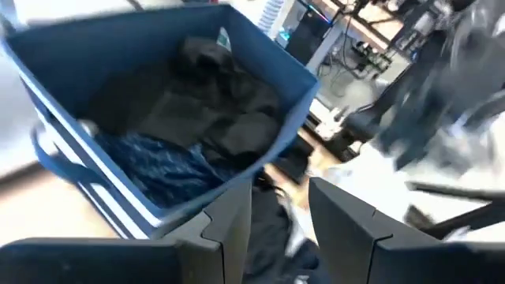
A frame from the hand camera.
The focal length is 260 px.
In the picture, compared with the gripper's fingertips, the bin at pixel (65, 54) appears higher.
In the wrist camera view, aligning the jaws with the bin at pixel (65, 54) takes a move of 26.1 centimetres to the left and 5.2 centimetres up.
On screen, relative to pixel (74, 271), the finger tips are higher.
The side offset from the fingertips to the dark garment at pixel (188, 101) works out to 12.0 centimetres to the left.
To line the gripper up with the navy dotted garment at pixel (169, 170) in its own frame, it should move 12.0 centimetres to the left and 8.8 centimetres down.
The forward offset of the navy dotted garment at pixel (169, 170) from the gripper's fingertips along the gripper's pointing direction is 19.9 centimetres.
